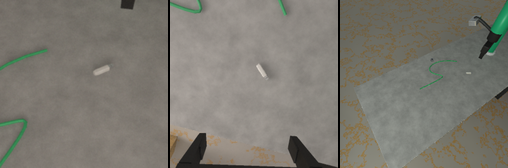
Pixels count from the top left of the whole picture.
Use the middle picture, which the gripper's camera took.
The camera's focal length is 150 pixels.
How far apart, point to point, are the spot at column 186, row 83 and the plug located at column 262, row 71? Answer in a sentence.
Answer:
The actual distance between the spot at column 186, row 83 and the plug located at column 262, row 71 is close to 20.4 centimetres.
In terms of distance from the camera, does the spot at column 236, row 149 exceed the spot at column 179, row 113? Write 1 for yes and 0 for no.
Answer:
1
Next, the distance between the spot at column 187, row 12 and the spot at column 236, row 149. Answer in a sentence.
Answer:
The distance of the spot at column 187, row 12 from the spot at column 236, row 149 is about 145.5 centimetres.
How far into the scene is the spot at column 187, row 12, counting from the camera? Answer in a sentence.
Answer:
Relative to the camera, the spot at column 187, row 12 sits at a depth of 34.4 centimetres.
